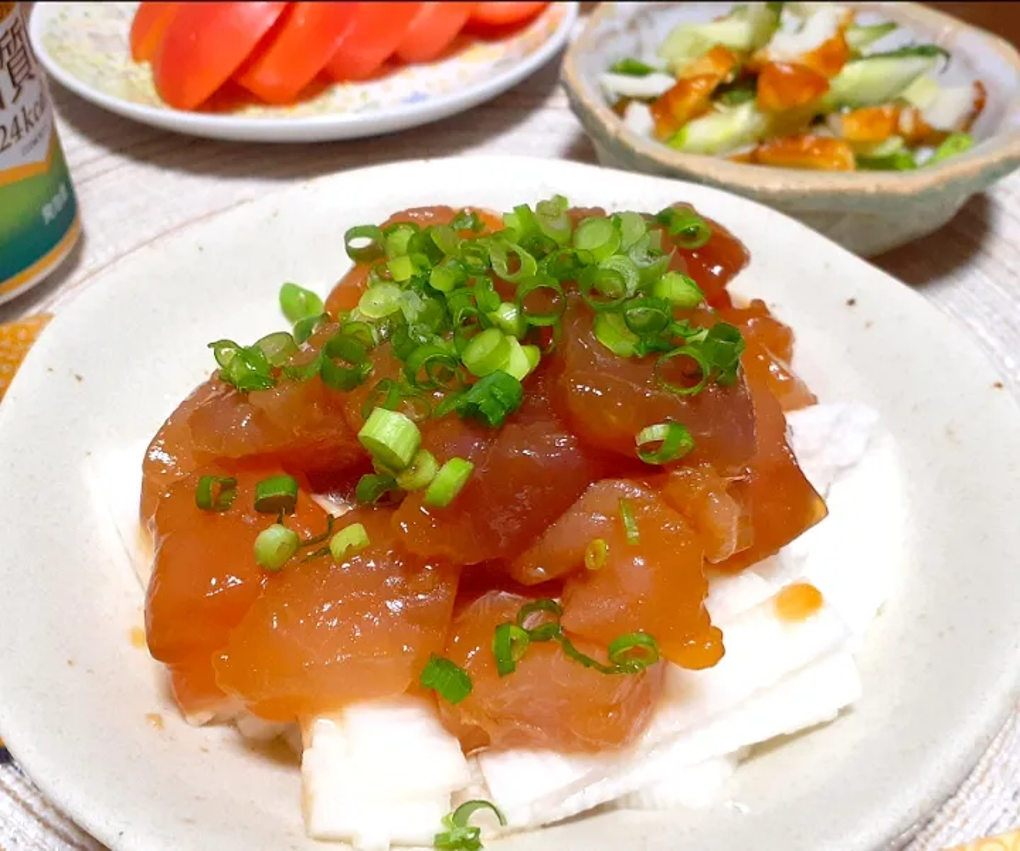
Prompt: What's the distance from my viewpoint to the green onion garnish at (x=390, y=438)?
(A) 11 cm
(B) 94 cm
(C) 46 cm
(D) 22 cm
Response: D

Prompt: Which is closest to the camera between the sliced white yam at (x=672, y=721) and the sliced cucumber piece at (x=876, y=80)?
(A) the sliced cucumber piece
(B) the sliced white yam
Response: B

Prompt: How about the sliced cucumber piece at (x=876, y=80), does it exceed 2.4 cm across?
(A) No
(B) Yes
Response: A

